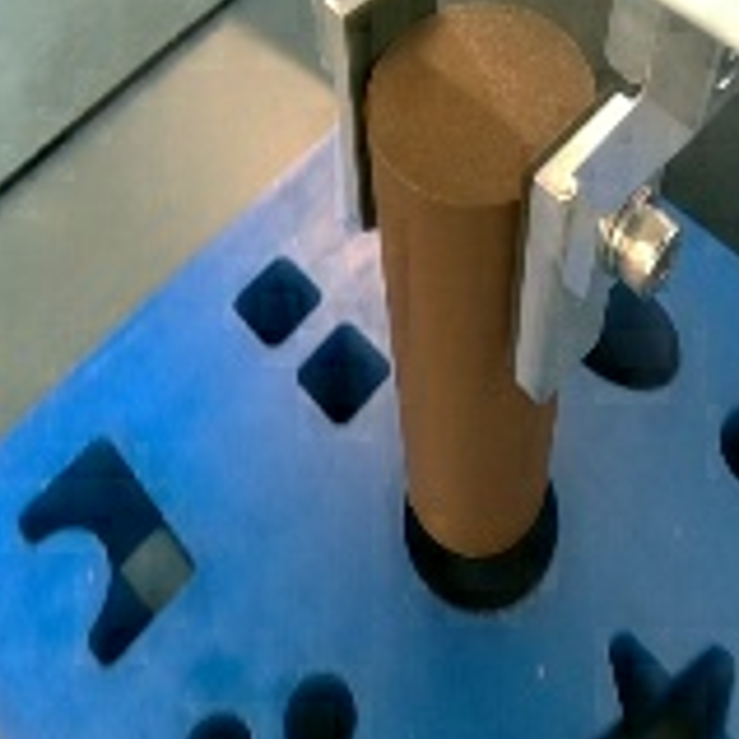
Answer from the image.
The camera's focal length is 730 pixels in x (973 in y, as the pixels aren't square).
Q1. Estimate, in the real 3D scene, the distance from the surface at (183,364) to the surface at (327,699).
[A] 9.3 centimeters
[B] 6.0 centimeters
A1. [A] 9.3 centimeters

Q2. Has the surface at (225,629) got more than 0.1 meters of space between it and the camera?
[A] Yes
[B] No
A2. [A] Yes

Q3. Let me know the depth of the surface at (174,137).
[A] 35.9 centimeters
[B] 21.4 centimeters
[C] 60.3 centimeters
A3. [A] 35.9 centimeters

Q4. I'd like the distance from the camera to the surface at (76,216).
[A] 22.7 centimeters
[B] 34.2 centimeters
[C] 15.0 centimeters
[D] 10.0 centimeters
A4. [B] 34.2 centimeters

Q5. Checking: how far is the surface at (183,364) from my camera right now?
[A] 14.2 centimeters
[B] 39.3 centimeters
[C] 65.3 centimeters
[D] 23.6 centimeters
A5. [D] 23.6 centimeters

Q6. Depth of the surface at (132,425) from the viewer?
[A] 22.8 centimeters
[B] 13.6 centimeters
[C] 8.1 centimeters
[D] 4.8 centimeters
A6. [A] 22.8 centimeters

